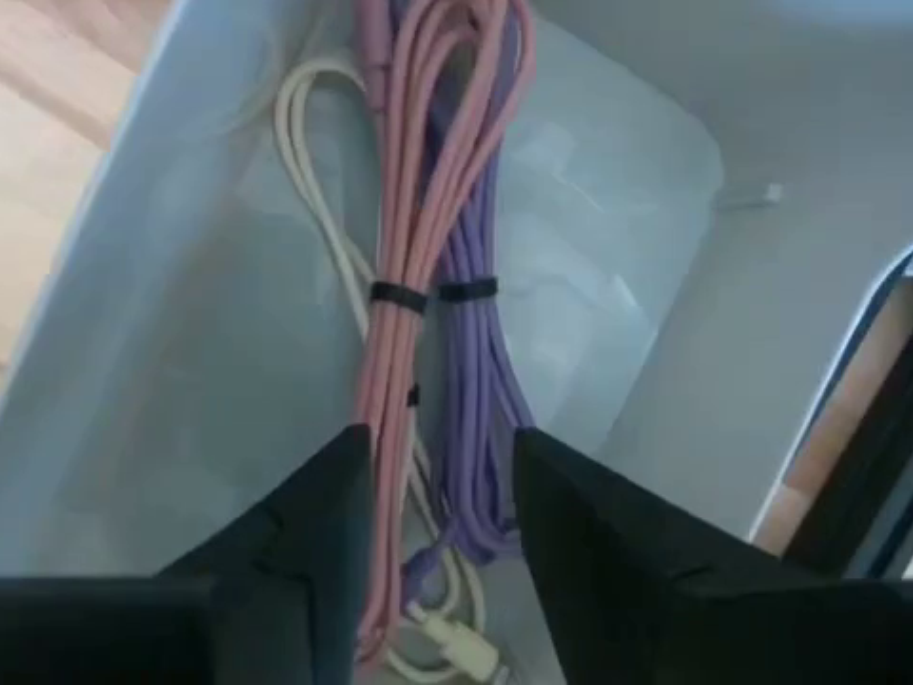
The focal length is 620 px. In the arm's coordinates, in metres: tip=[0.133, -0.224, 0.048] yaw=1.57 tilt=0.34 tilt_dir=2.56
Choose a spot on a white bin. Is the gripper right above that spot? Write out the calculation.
White bin: pixel (179, 391)
Where the gripper would land: (403, 418)
Error right in the image ~ -0.051 m
Error up in the image ~ 0.004 m
Image right, in the arm's axes = (cos(yaw), sin(yaw)) = (cos(1.57), sin(1.57)) = (0.001, 1.000)
Image up, in the arm's axes = (-sin(yaw), cos(yaw)) = (-1.000, 0.001)
Move = error right * image right + error up * image up = -0.051 * (0.001, 1.000) + 0.004 * (-1.000, 0.001) = (-0.004, -0.051) m
Target = tip + move = (0.133, -0.224) + (-0.004, -0.051) = (0.129, -0.275) m
Length of the move = sqrt((-0.004)**2 + (-0.051)**2) = 0.051 m
Lined up (within 0.02 m)? 0.051 >= 0.02, so no
